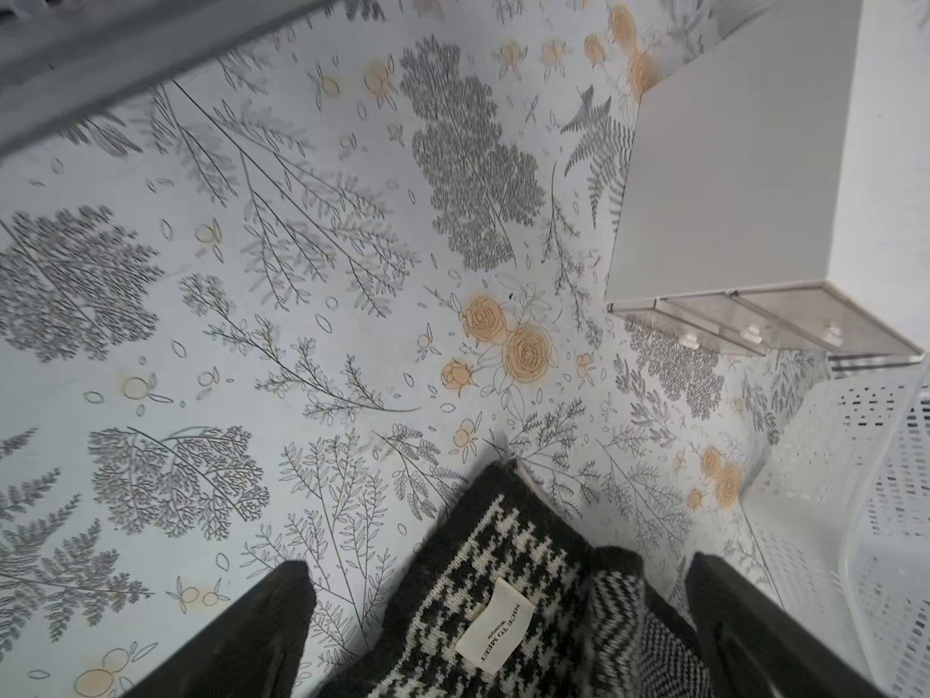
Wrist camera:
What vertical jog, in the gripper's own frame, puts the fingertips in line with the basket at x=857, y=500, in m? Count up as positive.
-0.155
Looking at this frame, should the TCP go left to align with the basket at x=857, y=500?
no
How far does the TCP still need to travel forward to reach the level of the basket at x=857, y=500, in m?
0.167
